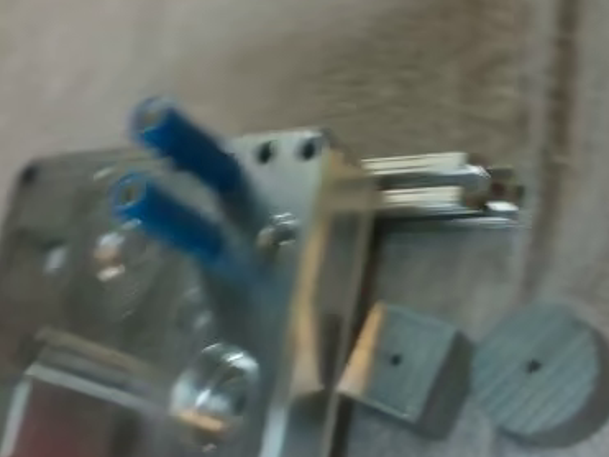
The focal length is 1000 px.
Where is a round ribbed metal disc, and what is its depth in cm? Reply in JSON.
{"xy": [545, 373], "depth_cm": 35.7}
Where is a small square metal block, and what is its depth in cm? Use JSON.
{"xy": [406, 370], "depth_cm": 38.4}
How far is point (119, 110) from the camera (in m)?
0.55
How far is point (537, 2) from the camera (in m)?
0.44
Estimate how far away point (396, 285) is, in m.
0.43
